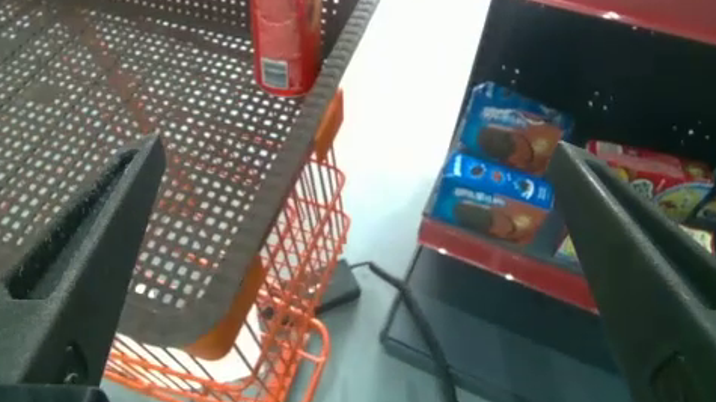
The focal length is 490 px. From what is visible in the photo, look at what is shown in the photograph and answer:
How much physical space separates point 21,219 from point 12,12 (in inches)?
11.44

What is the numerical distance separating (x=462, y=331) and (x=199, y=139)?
0.783 meters

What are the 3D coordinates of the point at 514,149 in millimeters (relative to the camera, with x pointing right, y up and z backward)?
(229, 75, -748)

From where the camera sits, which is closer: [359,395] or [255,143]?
[255,143]

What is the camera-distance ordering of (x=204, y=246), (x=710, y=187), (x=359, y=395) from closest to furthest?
(x=204, y=246), (x=710, y=187), (x=359, y=395)

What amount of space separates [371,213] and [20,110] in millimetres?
932

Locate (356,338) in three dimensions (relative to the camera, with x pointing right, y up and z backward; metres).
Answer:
(-0.002, -0.297, -1.102)

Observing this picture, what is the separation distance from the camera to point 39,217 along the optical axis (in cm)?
37.0

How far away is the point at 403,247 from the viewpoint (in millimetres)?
1239

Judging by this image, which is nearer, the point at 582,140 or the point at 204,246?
the point at 204,246

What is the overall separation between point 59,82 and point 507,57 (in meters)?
0.617

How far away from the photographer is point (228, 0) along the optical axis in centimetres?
49.1

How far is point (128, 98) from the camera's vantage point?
45.1cm

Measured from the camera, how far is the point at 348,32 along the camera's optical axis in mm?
416

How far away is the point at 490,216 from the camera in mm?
688

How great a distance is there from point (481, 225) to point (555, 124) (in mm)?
170

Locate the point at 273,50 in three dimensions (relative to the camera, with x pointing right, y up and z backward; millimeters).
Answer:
(-69, 125, -407)

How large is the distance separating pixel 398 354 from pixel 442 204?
1.563 ft

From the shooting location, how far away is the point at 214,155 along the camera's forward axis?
16.37 inches

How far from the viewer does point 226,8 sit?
1.628 ft

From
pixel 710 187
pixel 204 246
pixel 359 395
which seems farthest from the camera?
pixel 359 395

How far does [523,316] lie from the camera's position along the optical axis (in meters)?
1.076

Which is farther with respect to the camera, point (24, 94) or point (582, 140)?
point (582, 140)
